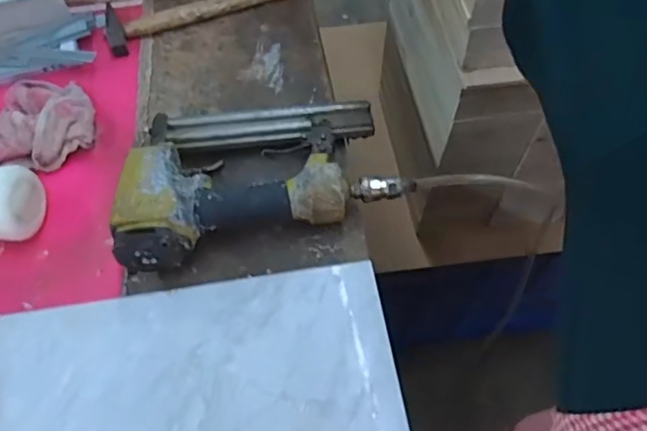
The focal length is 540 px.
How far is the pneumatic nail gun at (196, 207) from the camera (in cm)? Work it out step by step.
Endpoints: (120, 265), (410, 182)
Real size: about 27.2 cm
Size in the image = sqrt((410 - 120)^2 + (265 - 182)^2) = 302 px
Distance from the camera = focal length * real size / size in the image = 540 * 27.2 / 302 = 48.6 cm
